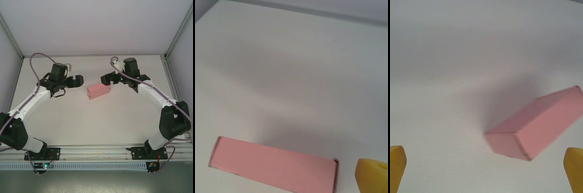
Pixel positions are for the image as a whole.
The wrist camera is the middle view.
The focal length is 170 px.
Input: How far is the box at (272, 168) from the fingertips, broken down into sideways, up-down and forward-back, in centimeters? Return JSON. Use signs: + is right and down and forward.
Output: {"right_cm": -0.2, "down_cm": 7.1, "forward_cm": 6.1}
